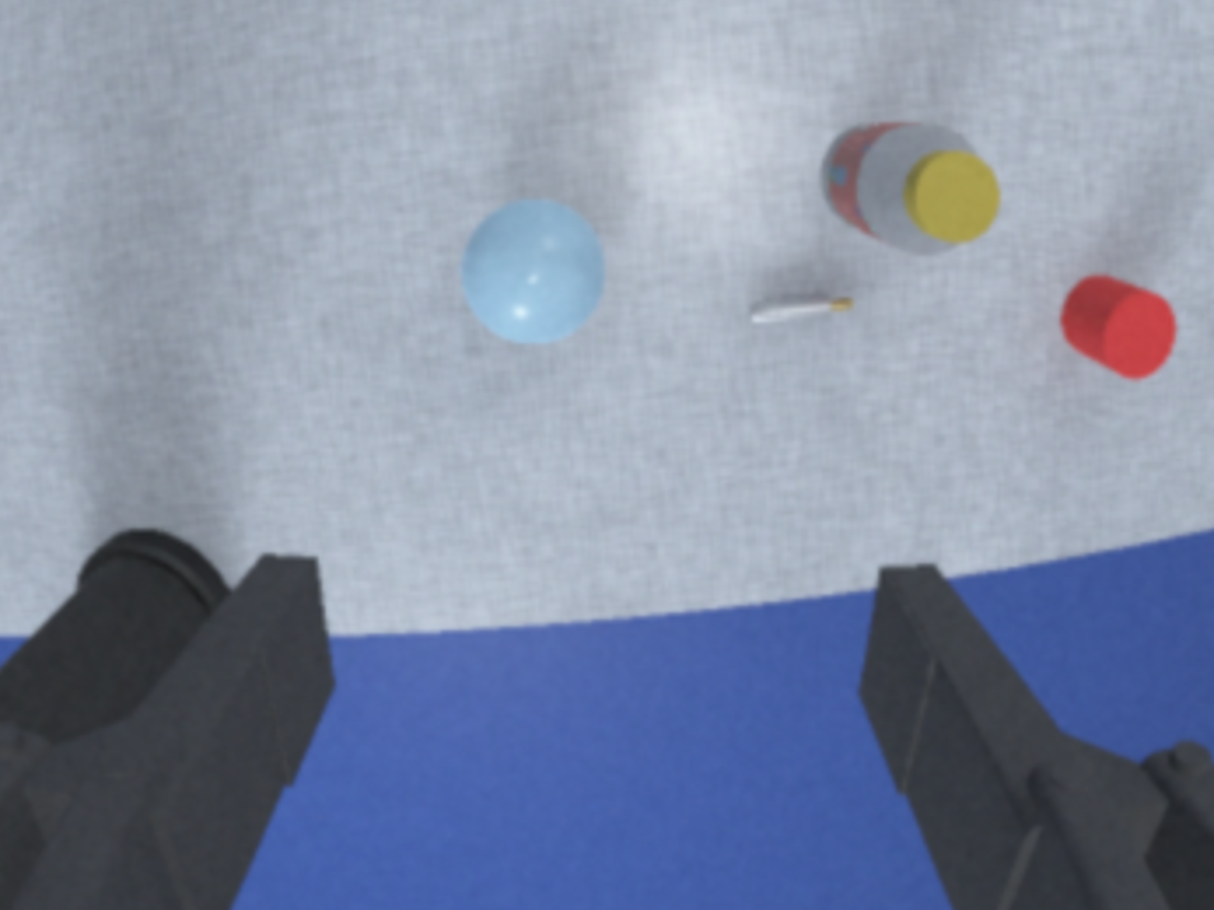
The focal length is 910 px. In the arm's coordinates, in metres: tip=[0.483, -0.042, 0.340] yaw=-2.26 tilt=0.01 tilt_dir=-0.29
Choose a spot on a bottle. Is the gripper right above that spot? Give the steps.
Bottle: at (911, 187)
Where the gripper would land: (606, 292)
Offset right in the picture ≈ 0.098 m
Offset up in the picture ≈ 0.055 m
Picture right, in the arm's axes = (cos(yaw), sin(yaw)) = (cos(-2.26), sin(-2.26)) = (-0.636, -0.772)
Picture up, in the arm's axes = (-sin(yaw), cos(yaw)) = (0.772, -0.636)
Move = offset right × picture right + offset up × picture up = 0.098 × (-0.636, -0.772) + 0.055 × (0.772, -0.636) = (-0.020, -0.111) m
Goal = tip + move = (0.483, -0.042) + (-0.020, -0.111) = (0.463, -0.153) m
Distance to move = √((-0.020)² + (-0.111)²) = 0.113 m
Lined up (within 0.02 m)? 0.113 ≥ 0.02, so no
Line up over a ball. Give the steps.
Ball: at (533, 271)
Where the gripper would land: (606, 292)
Offset right in the picture ≈ -0.026 m
Offset up in the picture ≈ 0.017 m
Picture right, in the arm's axes = (cos(yaw), sin(yaw)) = (cos(-2.26), sin(-2.26)) = (-0.636, -0.772)
Picture up, in the arm's axes = (-sin(yaw), cos(yaw)) = (0.772, -0.636)
Move = offset right × picture right + offset up × picture up = -0.026 × (-0.636, -0.772) + 0.017 × (0.772, -0.636) = (0.030, 0.009) m
Goal = tip + move = (0.483, -0.042) + (0.030, 0.009) = (0.513, -0.033) m
Distance to move = √(0.030² + 0.009²) = 0.031 m
Lined up before the move (within 0.02 m)? 0.031 ≥ 0.02, so no
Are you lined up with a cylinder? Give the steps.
Cylinder: at (1117, 323)
Where the gripper would land: (606, 292)
Offset right in the picture ≈ 0.215 m
Offset up in the picture ≈ 0.002 m
Picture right, in the arm's axes = (cos(yaw), sin(yaw)) = (cos(-2.26), sin(-2.26)) = (-0.636, -0.772)
Picture up, in the arm's axes = (-sin(yaw), cos(yaw)) = (0.772, -0.636)
Move = offset right × picture right + offset up × picture up = 0.215 × (-0.636, -0.772) + 0.002 × (0.772, -0.636) = (-0.135, -0.167) m
Goal = tip + move = (0.483, -0.042) + (-0.135, -0.167) = (0.348, -0.209) m
Distance to move = √((-0.135)² + (-0.167)²) = 0.215 m
Lined up (within 0.02 m)? 0.215 ≥ 0.02, so no
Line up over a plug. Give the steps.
Plug: at (799, 309)
Where the gripper would land: (606, 292)
Offset right in the picture ≈ 0.081 m
Offset up in the picture ≈ -0.004 m
Picture right, in the arm's axes = (cos(yaw), sin(yaw)) = (cos(-2.26), sin(-2.26)) = (-0.636, -0.772)
Picture up, in the arm's axes = (-sin(yaw), cos(yaw)) = (0.772, -0.636)
Move = offset right × picture right + offset up × picture up = 0.081 × (-0.636, -0.772) + (-0.004) × (0.772, -0.636) = (-0.055, -0.060) m
Goal = tip + move = (0.483, -0.042) + (-0.055, -0.060) = (0.428, -0.102) m
Distance to move = √((-0.055)² + (-0.060)²) = 0.081 m
Lined up before the move (within 0.02 m)? 0.081 ≥ 0.02, so no
